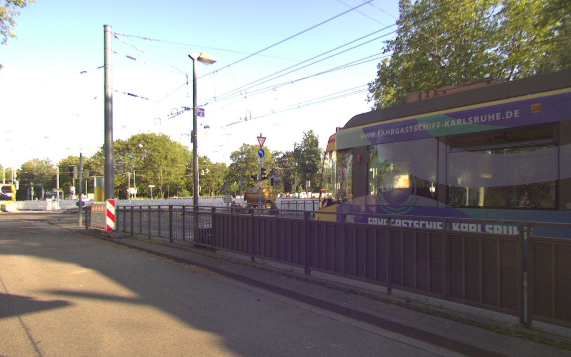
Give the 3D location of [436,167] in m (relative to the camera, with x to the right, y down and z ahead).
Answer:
(2.75, -0.19, 6.71)

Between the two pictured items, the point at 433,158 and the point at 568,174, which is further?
the point at 433,158

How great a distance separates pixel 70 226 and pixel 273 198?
12951mm

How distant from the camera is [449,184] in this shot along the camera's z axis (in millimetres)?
6503

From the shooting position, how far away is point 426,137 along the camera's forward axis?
6895 millimetres

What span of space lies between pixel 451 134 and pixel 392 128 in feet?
4.00

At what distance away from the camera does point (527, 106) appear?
18.6ft

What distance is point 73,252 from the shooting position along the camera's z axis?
29.7 ft

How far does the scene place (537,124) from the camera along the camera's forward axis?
5.55 m

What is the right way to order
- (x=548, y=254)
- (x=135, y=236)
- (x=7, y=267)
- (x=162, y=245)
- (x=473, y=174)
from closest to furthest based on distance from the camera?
(x=548, y=254) → (x=473, y=174) → (x=7, y=267) → (x=162, y=245) → (x=135, y=236)

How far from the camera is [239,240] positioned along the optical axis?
22.3ft

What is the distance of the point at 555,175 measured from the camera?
536 cm

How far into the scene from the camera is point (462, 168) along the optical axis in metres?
6.36

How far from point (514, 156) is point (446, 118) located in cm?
130

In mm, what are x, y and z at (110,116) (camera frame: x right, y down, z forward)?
(-7090, -2432, 14748)

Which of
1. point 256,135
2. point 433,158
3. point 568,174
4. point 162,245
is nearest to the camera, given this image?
point 568,174

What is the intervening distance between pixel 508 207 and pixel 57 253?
987 cm

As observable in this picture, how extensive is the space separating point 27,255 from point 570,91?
1132 centimetres

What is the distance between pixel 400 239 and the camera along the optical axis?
429 cm

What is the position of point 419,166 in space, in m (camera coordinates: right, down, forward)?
(2.52, -0.21, 6.95)

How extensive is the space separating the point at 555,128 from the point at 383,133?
292 centimetres

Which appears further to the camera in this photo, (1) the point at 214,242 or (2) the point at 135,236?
(2) the point at 135,236

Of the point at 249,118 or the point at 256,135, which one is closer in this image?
the point at 249,118
